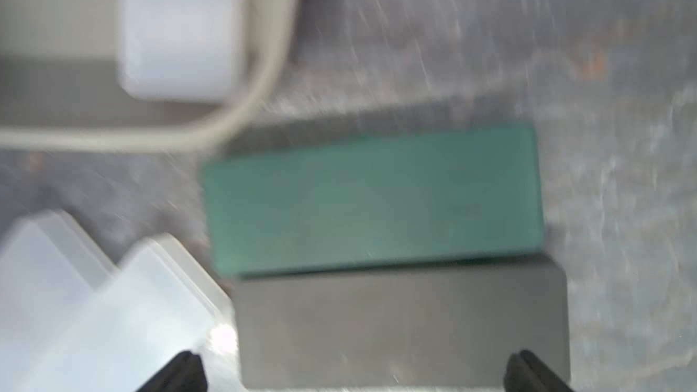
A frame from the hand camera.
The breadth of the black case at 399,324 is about 6.5 cm.
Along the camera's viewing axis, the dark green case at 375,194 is 19.5 cm out.
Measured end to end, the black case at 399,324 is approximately 18.7 cm.
